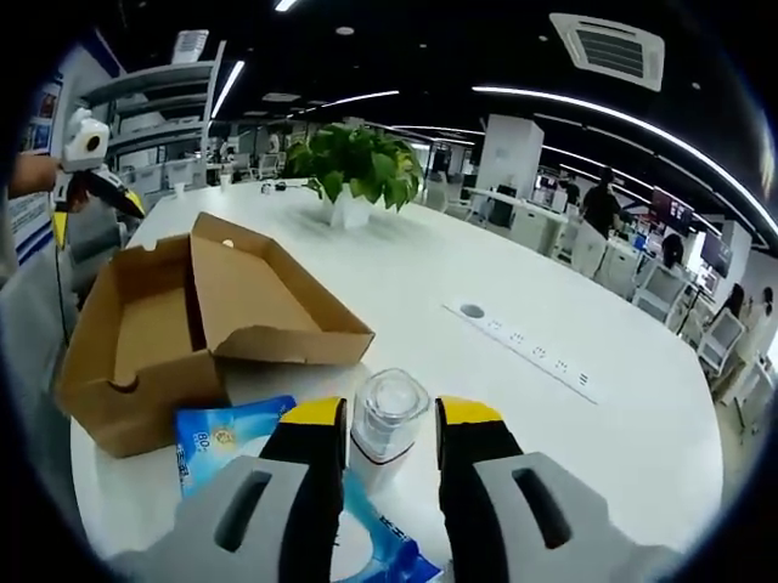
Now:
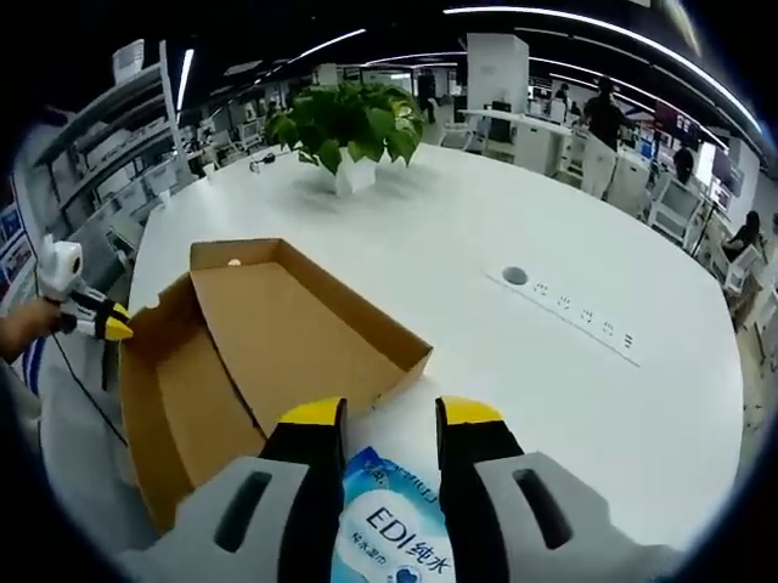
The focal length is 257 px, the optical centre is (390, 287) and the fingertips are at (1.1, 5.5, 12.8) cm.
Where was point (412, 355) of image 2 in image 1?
[352, 334]
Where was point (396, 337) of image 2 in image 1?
[342, 318]
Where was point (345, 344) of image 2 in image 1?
[299, 319]
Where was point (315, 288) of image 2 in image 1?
[287, 281]
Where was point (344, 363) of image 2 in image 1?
[293, 330]
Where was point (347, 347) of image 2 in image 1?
[298, 321]
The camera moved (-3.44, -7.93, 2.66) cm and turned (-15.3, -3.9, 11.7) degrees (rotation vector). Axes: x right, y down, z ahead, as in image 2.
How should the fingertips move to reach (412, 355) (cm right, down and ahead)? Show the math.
In image 1: (352, 334)
Lens distortion: small
Corrected for the turn = (352, 334) rotated by (15.3, 3.9, -11.7) degrees = (373, 270)
Disparity in y = 270 - 355 = -85 px
Pixels from centre = 270 - 287 = -17 px
Depth = (focal length × move down - pixels from centre × move ahead) / disparity = (257 × (-7.93) - (-17) × 2.66) / (-85) = (-2038.01 - (-45.22)) / (-85) = -1992.79 / (-85) = 23.4 cm
Right of the camera ≈ 2.1 cm
Down from the camera ≈ 6.4 cm
From the fingertips = (right, down, depth) - fingertips = (2.1, 6.4, 23.4) - (1.1, 5.5, 12.8) = (1.0, 0.9, 10.6) cm
Would closing now pinch that exact spot? no
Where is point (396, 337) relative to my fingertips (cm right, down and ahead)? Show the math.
In image 1: (342, 318)
Lens distortion: small
Corrected for the turn = (342, 318) rotated by (15.3, 3.9, -11.7) degrees = (360, 257)
Disparity in y = 257 - 337 = -80 px
Pixels from centre = 257 - 287 = -30 px
Depth = (focal length × move down - pixels from centre × move ahead) / disparity = (257 × (-7.93) - (-30) × 2.66) / (-80) = (-2038.01 - (-79.8)) / (-80) = -1958.21 / (-80) = 24.5 cm
Right of the camera = (x - centre x) × depth / focal length = (396 - 390) × 24.5 / 257 = 0.6 cm
Down from the camera = (y - centre y) × depth / focal length = (337 - 287) × 24.5 / 257 = 4.8 cm
From the fingertips = (right, down, depth) - fingertips = (0.6, 4.8, 24.5) - (1.1, 5.5, 12.8) = (-0.5, -0.7, 11.7) cm
Would closing now pinch that exact spot? no
